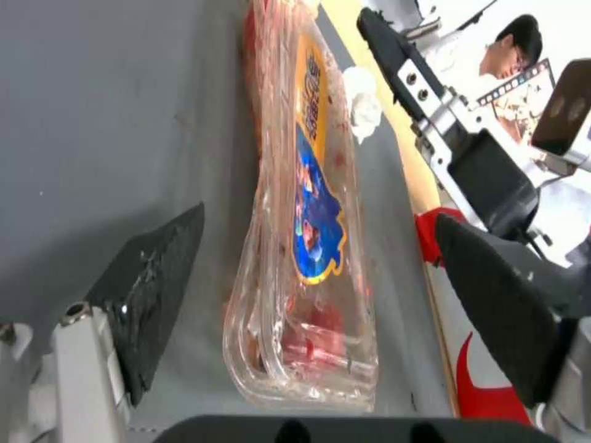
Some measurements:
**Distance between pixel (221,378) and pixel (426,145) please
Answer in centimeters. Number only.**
15.0

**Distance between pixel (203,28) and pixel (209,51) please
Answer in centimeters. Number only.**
1.2

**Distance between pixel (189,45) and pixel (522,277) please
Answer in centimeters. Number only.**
17.3

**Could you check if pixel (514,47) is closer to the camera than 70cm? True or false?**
false

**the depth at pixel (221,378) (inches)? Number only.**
4.9

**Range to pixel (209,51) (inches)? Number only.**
7.1

